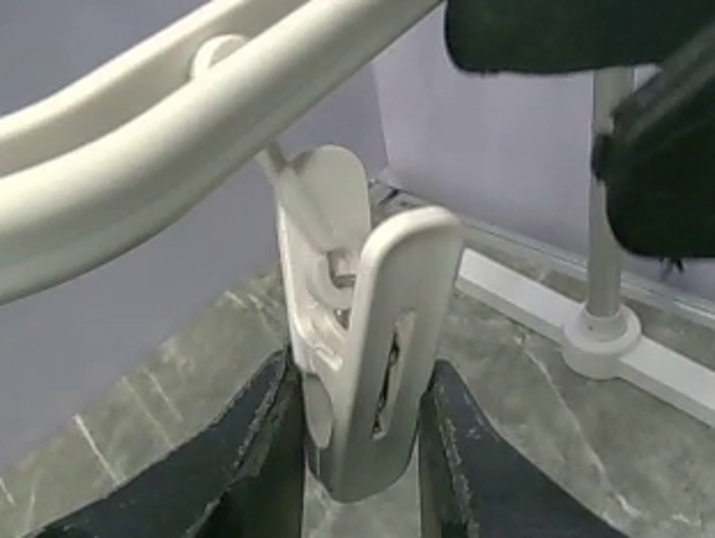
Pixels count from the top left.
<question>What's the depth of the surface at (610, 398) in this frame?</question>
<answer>63.2 cm</answer>
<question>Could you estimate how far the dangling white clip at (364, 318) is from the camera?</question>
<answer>11.6 cm</answer>
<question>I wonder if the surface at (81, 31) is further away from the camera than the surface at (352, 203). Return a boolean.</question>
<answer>true</answer>
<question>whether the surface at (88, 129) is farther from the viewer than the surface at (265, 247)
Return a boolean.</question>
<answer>false</answer>
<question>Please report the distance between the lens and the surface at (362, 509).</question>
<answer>59.2 cm</answer>
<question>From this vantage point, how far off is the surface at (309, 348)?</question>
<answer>12.9 cm</answer>
